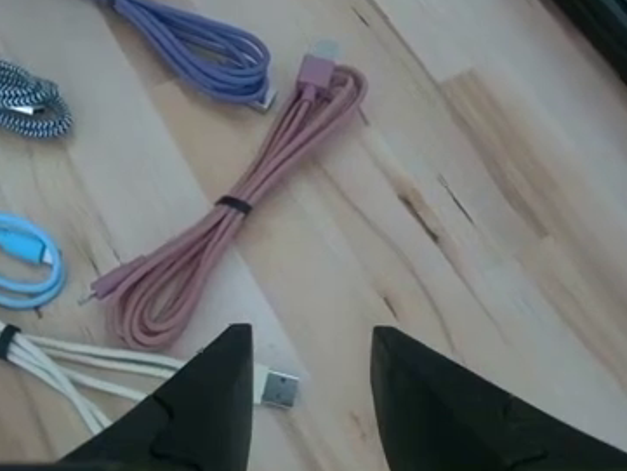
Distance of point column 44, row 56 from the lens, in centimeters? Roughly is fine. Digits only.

26

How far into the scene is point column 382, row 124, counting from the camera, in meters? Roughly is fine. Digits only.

0.28

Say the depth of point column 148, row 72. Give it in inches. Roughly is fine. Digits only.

10

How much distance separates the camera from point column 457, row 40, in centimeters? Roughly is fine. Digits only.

31

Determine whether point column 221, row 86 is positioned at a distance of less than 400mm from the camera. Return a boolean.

True

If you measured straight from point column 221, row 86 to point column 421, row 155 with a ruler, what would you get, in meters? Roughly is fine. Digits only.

0.10

